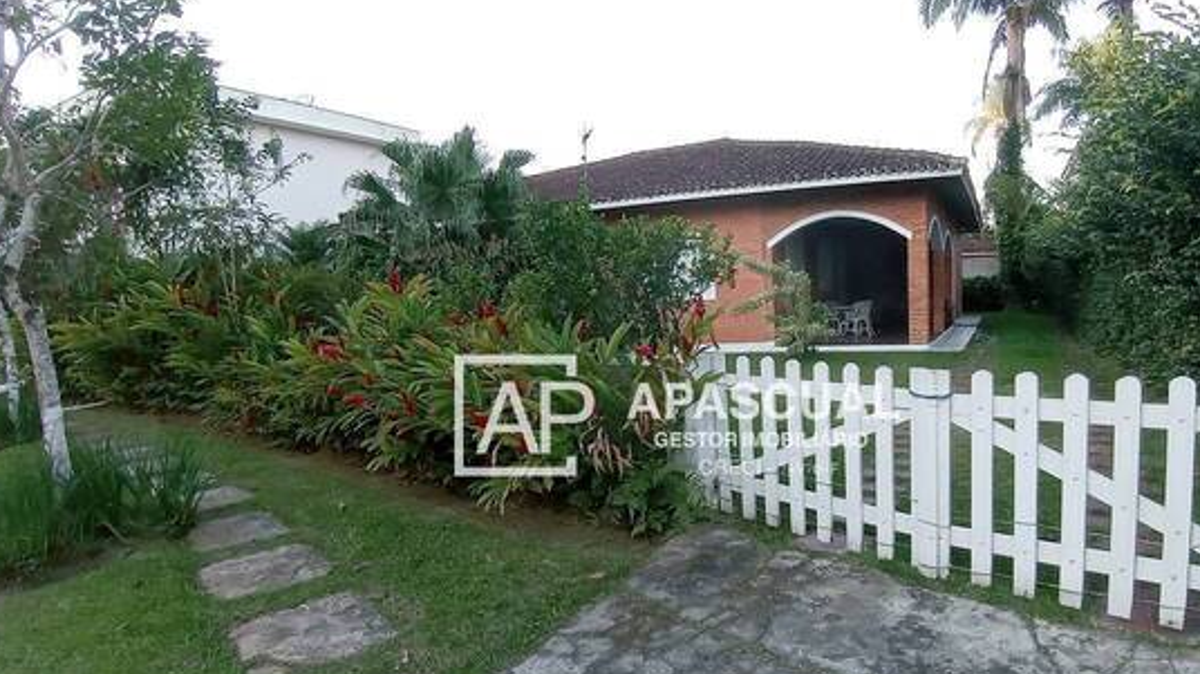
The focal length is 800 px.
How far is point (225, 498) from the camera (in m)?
5.559
